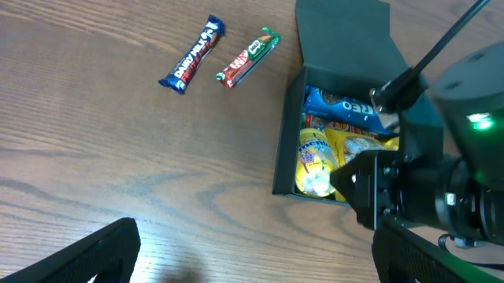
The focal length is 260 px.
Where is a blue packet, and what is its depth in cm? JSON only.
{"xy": [333, 107], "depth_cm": 39.1}
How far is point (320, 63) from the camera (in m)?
0.363
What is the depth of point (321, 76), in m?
0.376
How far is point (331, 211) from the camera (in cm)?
40.5
